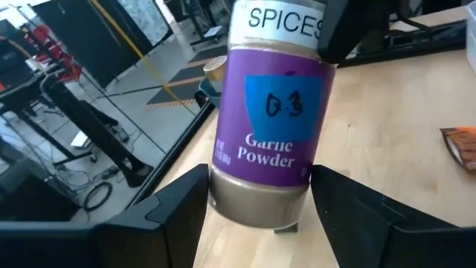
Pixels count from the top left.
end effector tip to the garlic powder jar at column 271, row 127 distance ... 31 mm
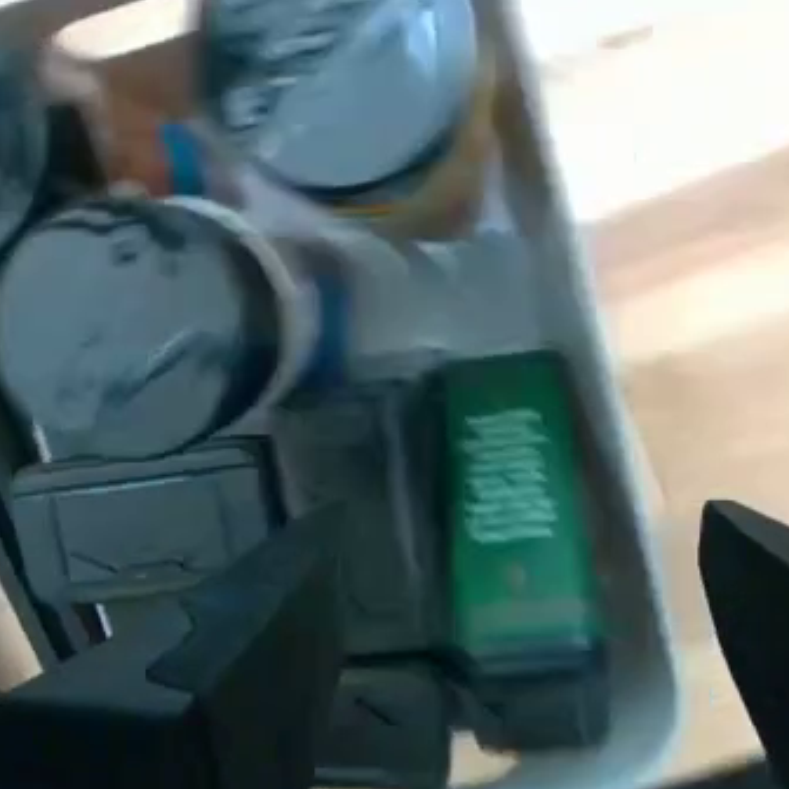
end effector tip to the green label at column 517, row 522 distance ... 47 mm
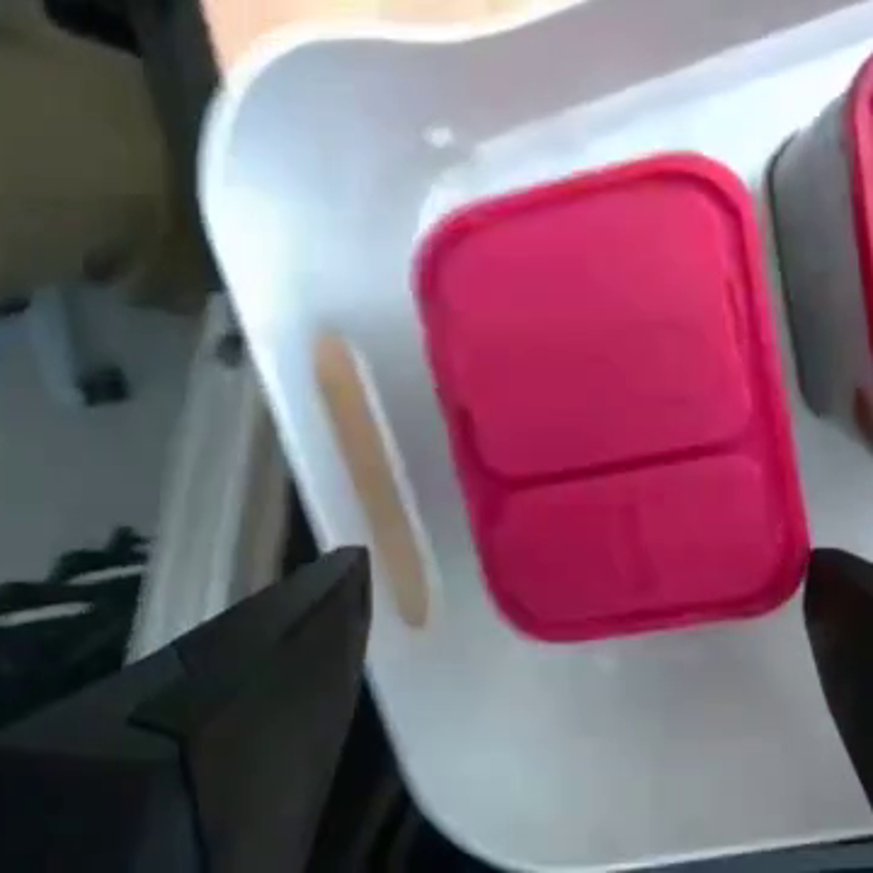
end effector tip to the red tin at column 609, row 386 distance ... 26 mm
